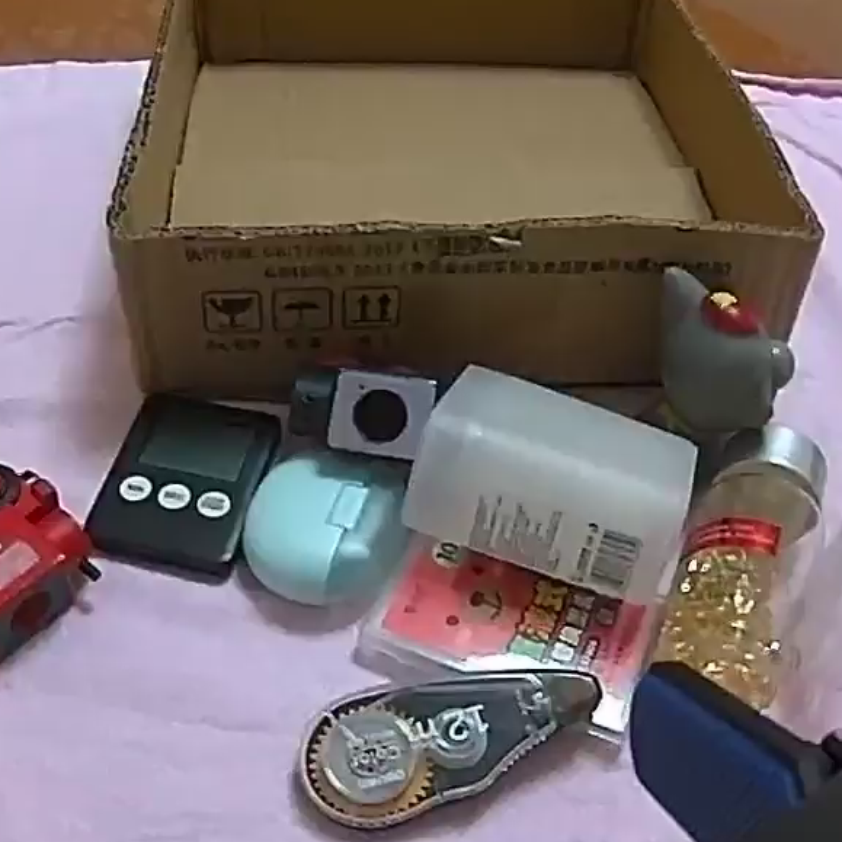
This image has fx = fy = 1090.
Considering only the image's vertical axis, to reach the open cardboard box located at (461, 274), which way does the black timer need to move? Up
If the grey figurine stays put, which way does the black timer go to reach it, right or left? Right
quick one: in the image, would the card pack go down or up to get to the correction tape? Down
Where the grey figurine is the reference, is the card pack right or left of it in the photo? Left
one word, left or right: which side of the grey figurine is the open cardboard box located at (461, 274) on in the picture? Left
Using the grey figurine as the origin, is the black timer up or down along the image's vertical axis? Down
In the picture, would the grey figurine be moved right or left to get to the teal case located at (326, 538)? Left
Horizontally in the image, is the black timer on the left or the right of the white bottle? Left
